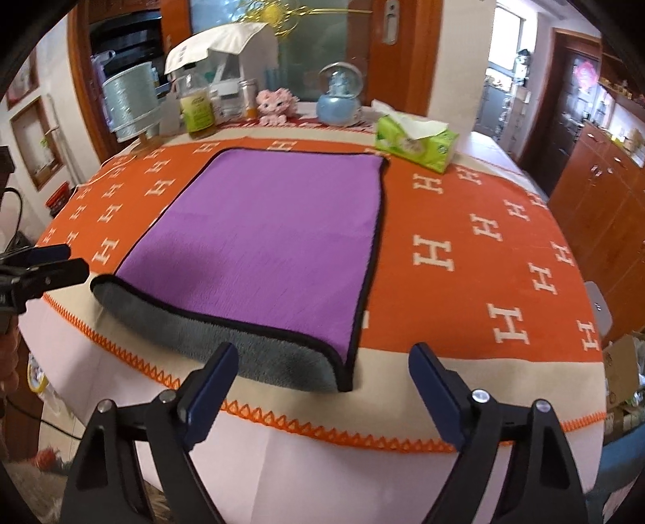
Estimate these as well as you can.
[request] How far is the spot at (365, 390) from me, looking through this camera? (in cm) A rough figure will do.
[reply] 17 cm
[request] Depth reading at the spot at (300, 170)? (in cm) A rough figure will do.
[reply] 34 cm
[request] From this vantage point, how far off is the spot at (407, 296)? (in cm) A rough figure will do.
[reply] 22 cm
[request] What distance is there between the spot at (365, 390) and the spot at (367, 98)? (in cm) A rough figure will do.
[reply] 79 cm
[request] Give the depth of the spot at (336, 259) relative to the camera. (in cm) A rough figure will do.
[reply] 24 cm
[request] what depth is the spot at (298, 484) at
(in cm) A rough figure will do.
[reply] 13 cm
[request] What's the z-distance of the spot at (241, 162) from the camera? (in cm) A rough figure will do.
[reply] 36 cm
